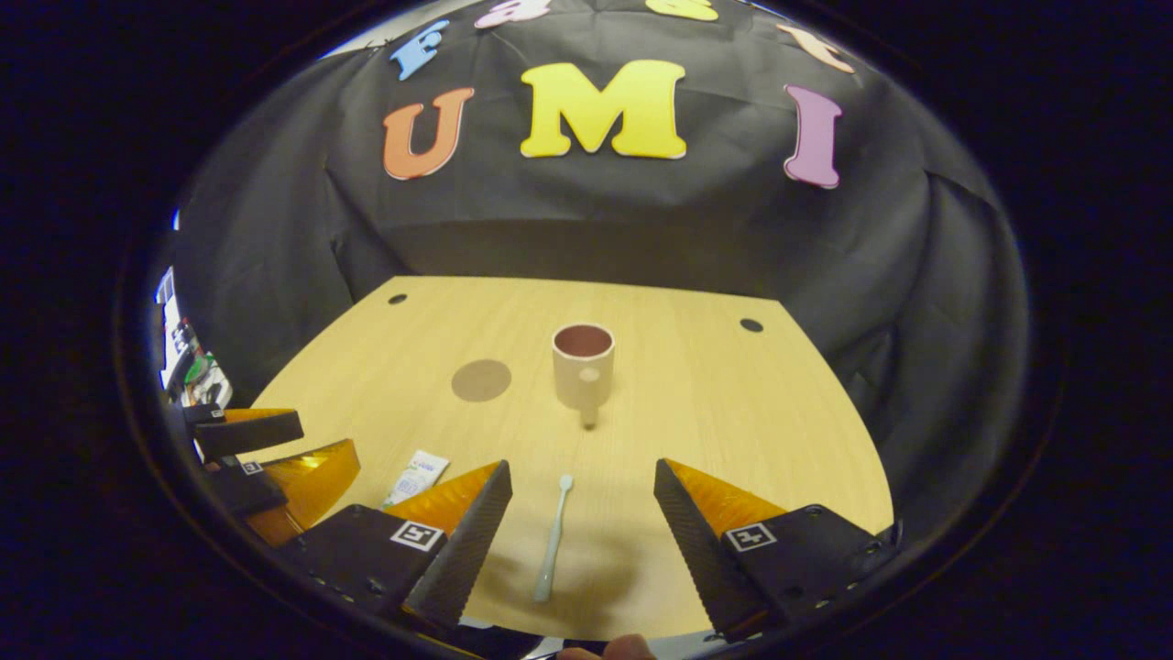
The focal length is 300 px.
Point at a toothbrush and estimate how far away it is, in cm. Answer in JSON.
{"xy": [568, 479], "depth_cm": 28.2}
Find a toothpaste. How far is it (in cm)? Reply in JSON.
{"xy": [425, 466], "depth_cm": 28.2}
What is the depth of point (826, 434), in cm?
30.4
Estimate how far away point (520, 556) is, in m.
0.213
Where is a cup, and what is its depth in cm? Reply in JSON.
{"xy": [584, 342], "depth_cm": 37.3}
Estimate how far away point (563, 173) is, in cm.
48.6
